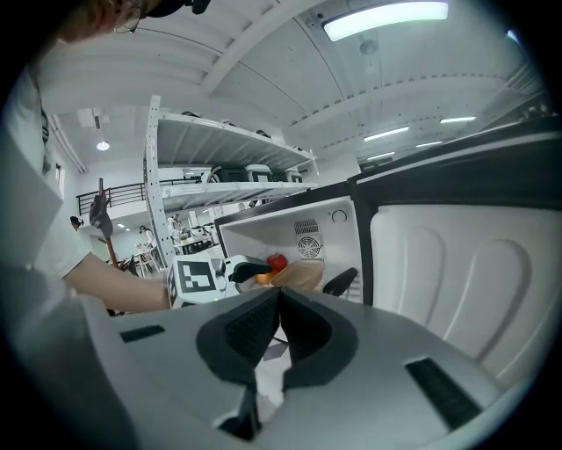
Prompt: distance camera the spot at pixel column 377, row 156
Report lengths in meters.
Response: 3.937

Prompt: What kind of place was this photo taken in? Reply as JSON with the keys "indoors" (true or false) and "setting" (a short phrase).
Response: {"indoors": true, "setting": "large workshop-like or lab-like room with metal shelving"}

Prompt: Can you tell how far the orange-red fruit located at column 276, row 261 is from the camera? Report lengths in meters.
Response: 0.487

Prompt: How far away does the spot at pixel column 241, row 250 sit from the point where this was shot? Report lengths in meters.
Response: 0.440

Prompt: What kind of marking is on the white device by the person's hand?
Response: A black-and-white square marker

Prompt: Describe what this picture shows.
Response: A fisheye view over a gripper with dark jaws shows an open white compartment with red and orange round items and a tan container inside, next to a person's arm and a tall white shelving unit in a large bright room.

